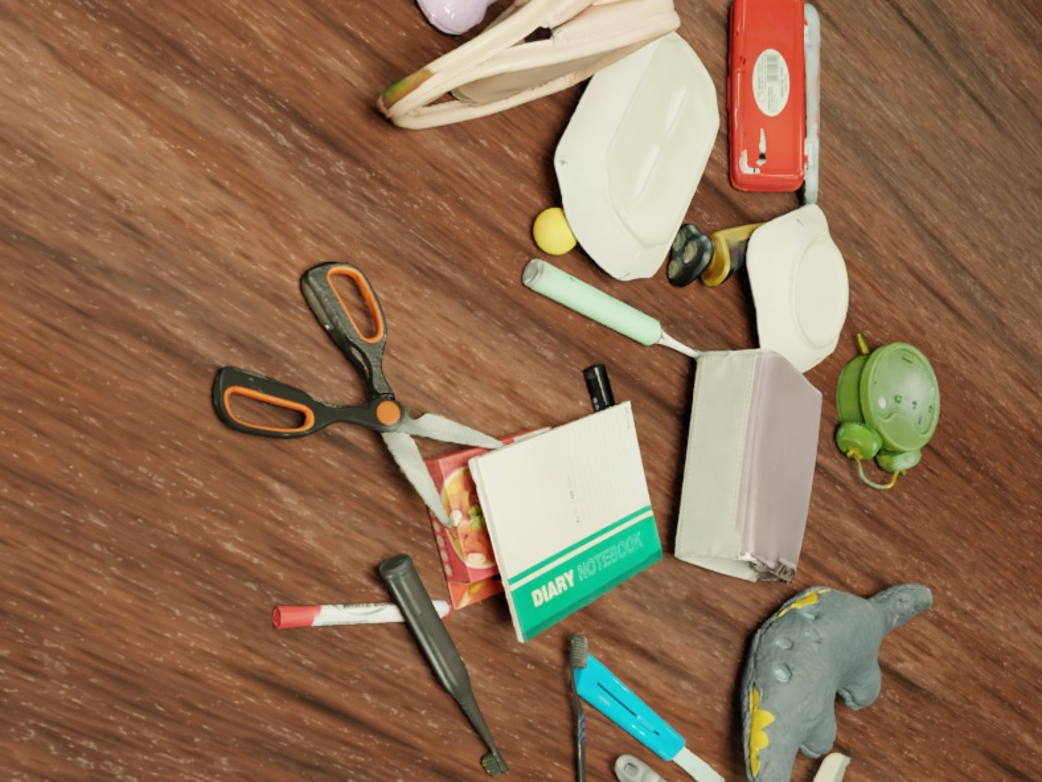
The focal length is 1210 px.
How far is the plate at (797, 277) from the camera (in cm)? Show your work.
Edge pixels: (785, 213), (811, 369)
Real size parallel to the image plane: about 15.9 cm
Size in pixels = sqrt((811 - 785)^2 + (369 - 213)^2) = 158 px
Depth = focal length * real size / size in pixels = 1210 * 15.9 / 158 = 121.8 cm
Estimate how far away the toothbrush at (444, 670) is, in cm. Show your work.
Edge pixels: (389, 557), (507, 773)
Real size parallel to the image plane: about 19.5 cm
Size in pixels = sqrt((507 - 389)^2 + (773 - 557)^2) = 246 px
Depth = focal length * real size / size in pixels = 1210 * 19.5 / 246 = 95.9 cm
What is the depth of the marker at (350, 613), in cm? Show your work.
Edge pixels: (272, 617), (450, 611)
Real size parallel to the image plane: about 13.8 cm
Size in pixels = sqrt((450 - 272)^2 + (617 - 611)^2) = 178 px
Depth = focal length * real size / size in pixels = 1210 * 13.8 / 178 = 93.8 cm
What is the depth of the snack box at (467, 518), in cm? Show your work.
Edge pixels: (454, 452), (472, 603)
Real size parallel to the image plane: about 12.6 cm
Size in pixels = sqrt((472 - 454)^2 + (603 - 452)^2) = 152 px
Depth = focal length * real size / size in pixels = 1210 * 12.6 / 152 = 100.3 cm
